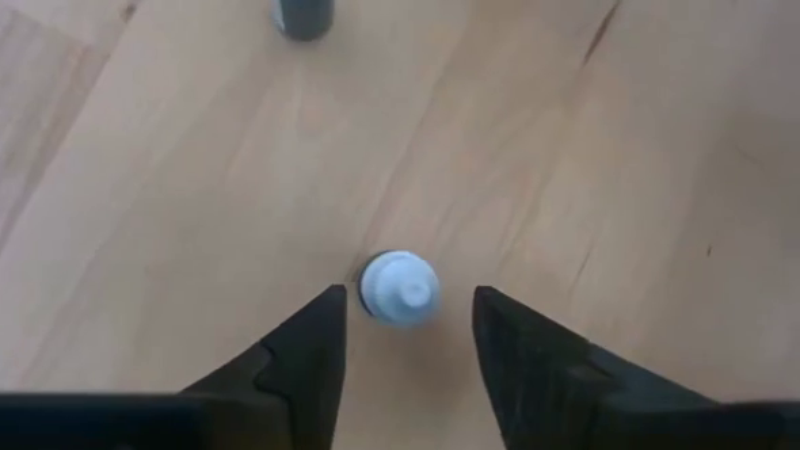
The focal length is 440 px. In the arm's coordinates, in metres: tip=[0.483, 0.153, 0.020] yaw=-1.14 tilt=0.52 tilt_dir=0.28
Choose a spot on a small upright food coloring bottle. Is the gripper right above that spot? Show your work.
Small upright food coloring bottle: at (400, 288)
Going straight down, the gripper lands at: (408, 319)
Gap right in the image ≈ -0.002 m
Gap up in the image ≈ 0.008 m
Image right, in the arm's axes = (cos(yaw), sin(yaw)) = (cos(-1.14), sin(-1.14)) = (0.418, -0.909)
Image up, in the arm's axes = (-sin(yaw), cos(yaw)) = (0.909, 0.418)
Move = gap right · image right + gap up · image up = -0.002 · (0.418, -0.909) + 0.008 · (0.909, 0.418) = (0.006, 0.005) m
Target = tip + move = (0.483, 0.153) + (0.006, 0.005) = (0.489, 0.158) m
Distance to move = √(0.006² + 0.005²) = 0.008 m
Lined up (within 0.02 m)? 0.008 < 0.02, so yes
